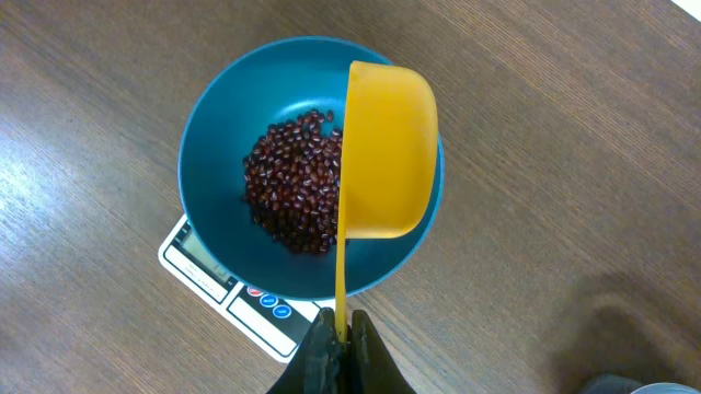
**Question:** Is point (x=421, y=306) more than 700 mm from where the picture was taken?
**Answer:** Nope.

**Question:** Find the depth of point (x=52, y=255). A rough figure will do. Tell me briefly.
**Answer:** The depth at point (x=52, y=255) is 328 mm.

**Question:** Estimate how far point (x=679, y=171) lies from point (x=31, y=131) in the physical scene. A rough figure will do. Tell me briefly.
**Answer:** distance from point (x=31, y=131) to point (x=679, y=171) is roughly 609 mm

